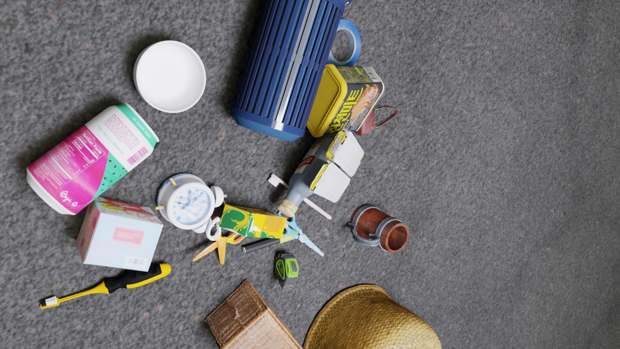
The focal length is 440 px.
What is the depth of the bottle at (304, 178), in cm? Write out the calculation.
Edges: (327, 137), (327, 219)
Real size parallel to the image plane ≈ 15.3 cm
Apparent size = 219 − 137 = 82 px
Distance from the camera = focal length × real size / apparent size = 440 × 15.3 / 82 = 82.1 cm
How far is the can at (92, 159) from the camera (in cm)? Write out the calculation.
Edges: (41, 198), (142, 118)
Real size parallel to the image plane ≈ 18.4 cm
Apparent size = √((142 − 41)² + (198 − 118)²) = 129 px
Distance from the camera = focal length × real size / apparent size = 440 × 18.4 / 129 = 62.8 cm
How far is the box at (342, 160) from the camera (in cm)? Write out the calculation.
Edges: (353, 133), (323, 197)
Real size parallel to the image plane ≈ 13.4 cm
Apparent size = √((353 − 323)² + (197 − 133)²) = 71 px
Distance from the camera = focal length × real size / apparent size = 440 × 13.4 / 71 = 83.0 cm
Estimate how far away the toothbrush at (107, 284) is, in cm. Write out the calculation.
Edges: (40, 302), (171, 269)
Real size parallel to the image plane ≈ 21.9 cm
Apparent size = √((171 − 40)² + (302 − 269)²) = 135 px
Distance from the camera = focal length × real size / apparent size = 440 × 21.9 / 135 = 71.4 cm
